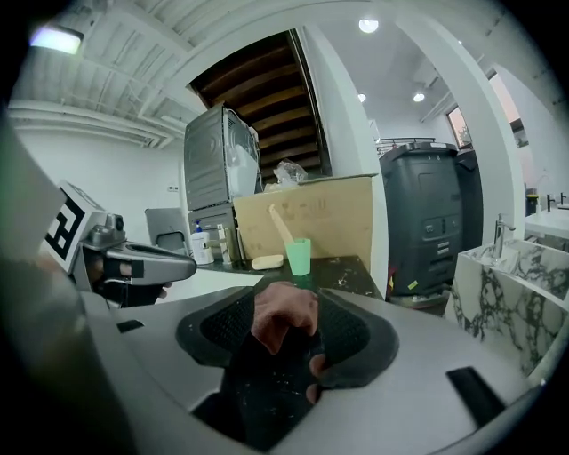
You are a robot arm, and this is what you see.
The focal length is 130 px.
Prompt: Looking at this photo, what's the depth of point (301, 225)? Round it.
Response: 0.46 m

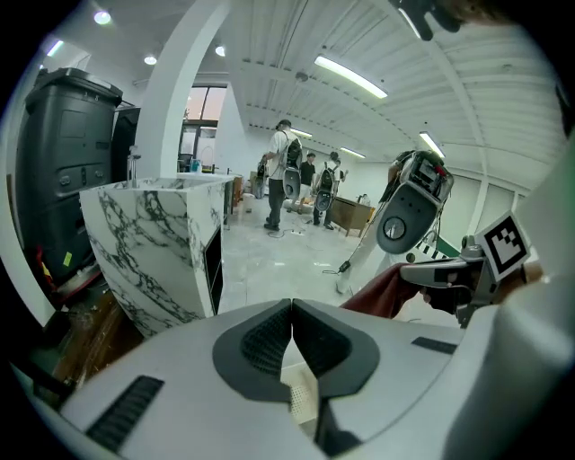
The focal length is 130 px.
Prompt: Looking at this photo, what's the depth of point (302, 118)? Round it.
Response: 3.45 m

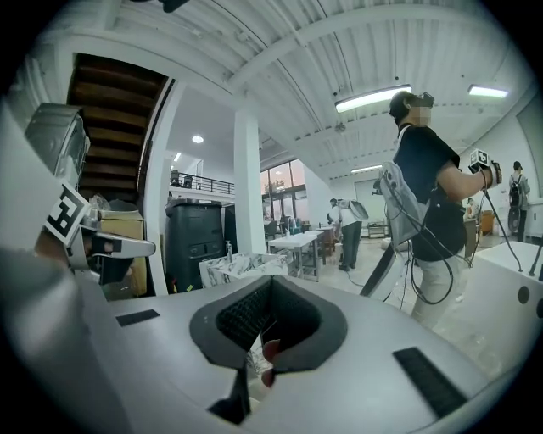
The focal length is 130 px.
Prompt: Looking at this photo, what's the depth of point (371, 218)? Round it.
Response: 4.52 m

